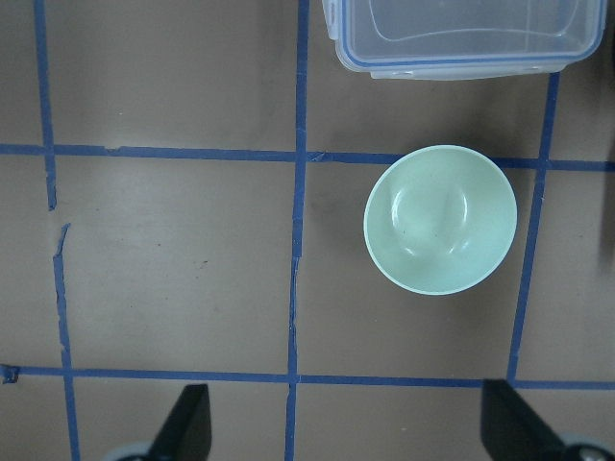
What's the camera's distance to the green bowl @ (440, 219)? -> 447 mm
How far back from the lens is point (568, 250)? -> 458 mm
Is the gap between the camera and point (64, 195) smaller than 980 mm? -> Yes
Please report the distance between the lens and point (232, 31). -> 413 mm
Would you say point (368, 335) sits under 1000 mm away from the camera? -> Yes
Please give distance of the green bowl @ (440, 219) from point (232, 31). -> 269 mm
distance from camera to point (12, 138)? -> 434 mm
